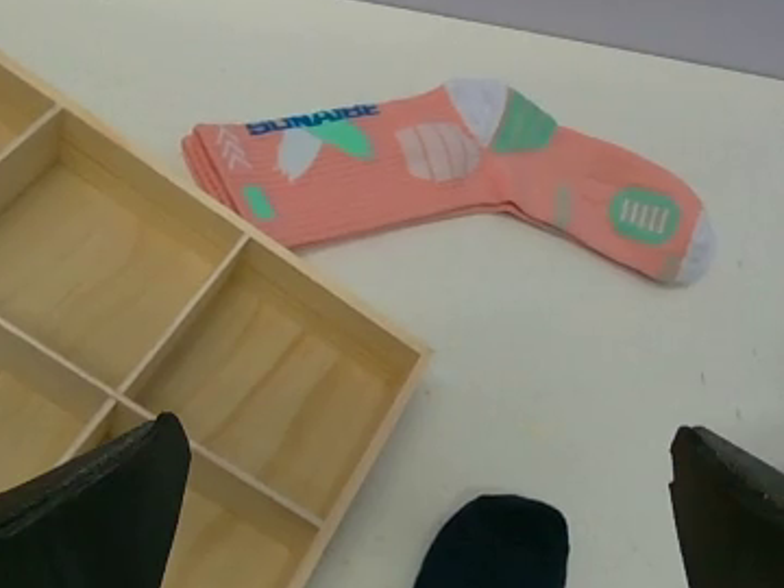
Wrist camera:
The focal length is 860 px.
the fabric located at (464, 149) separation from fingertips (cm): 43.6
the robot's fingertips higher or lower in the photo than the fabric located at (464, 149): lower
